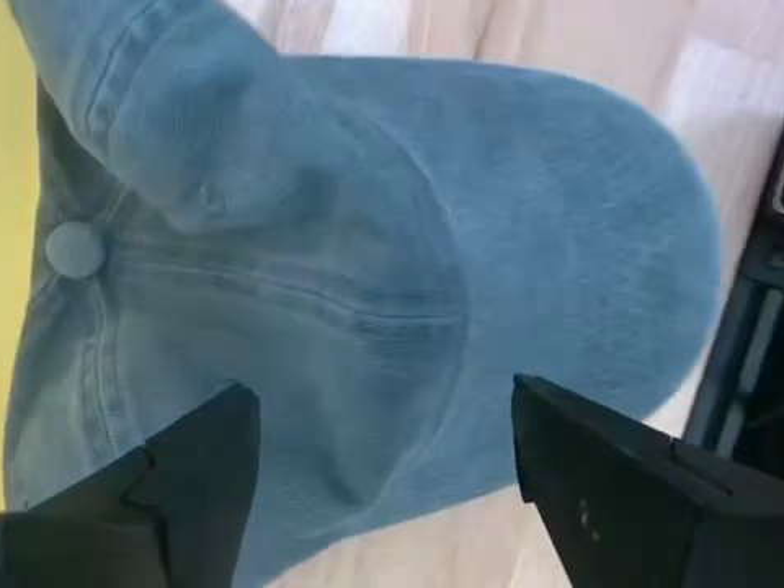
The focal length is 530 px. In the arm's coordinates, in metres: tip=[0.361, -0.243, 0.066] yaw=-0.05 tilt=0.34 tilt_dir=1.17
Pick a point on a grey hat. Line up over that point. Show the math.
Grey hat: pixel (351, 234)
Where the gripper would land: (359, 370)
Offset right in the image ≈ -0.003 m
Offset up in the image ≈ 0.035 m
Image right, in the arm's axes = (cos(yaw), sin(yaw)) = (cos(-0.05), sin(-0.05)) = (0.999, -0.050)
Image up, in the arm's axes = (-sin(yaw), cos(yaw)) = (0.050, 0.999)
Move = offset right × image right + offset up × image up = -0.003 × (0.999, -0.050) + 0.035 × (0.050, 0.999) = (-0.001, 0.035) m
New position = tip + move = (0.361, -0.243) + (-0.001, 0.035) = (0.360, -0.208) m
Length of the move = √((-0.001)² + 0.035²) = 0.035 m
Lined up before moving (within 0.02 m)? 0.035 ≥ 0.02, so no
